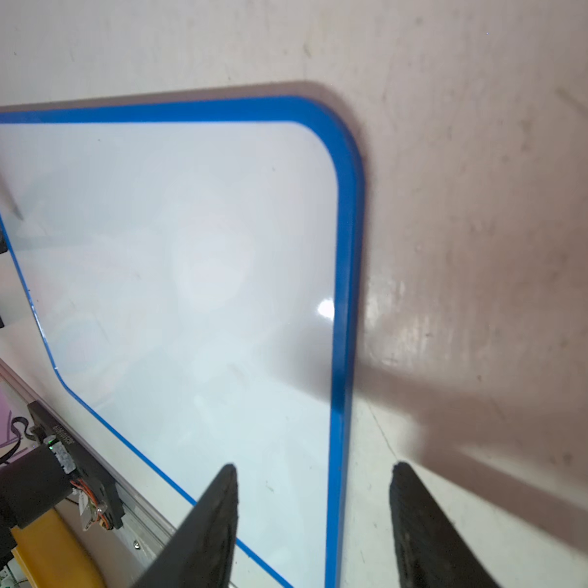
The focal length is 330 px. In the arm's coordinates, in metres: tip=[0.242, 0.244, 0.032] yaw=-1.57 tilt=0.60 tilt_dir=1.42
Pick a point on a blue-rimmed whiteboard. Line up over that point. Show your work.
Blue-rimmed whiteboard: at (179, 215)
Where the gripper would land: (363, 425)
Error right in the image ≈ -0.078 m
Error up in the image ≈ 0.062 m
Image right, in the arm's axes = (cos(yaw), sin(yaw)) = (cos(-1.57), sin(-1.57)) = (0.001, -1.000)
Image up, in the arm's axes = (-sin(yaw), cos(yaw)) = (1.000, 0.001)
Move = error right * image right + error up * image up = -0.078 * (0.001, -1.000) + 0.062 * (1.000, 0.001) = (0.062, 0.078) m
Target = tip + move = (0.242, 0.244) + (0.062, 0.078) = (0.304, 0.322) m
Length of the move = sqrt(0.062^2 + 0.078^2) = 0.100 m
Lined up to begin with (within 0.02 m)? 0.100 >= 0.02, so no
